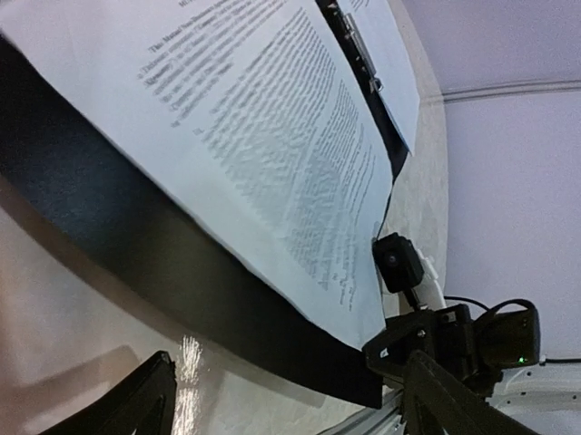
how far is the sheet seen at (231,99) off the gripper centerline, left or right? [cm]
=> left by 3
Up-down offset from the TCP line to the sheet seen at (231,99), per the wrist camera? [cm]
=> up by 8
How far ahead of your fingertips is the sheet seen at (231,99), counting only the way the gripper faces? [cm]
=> 10
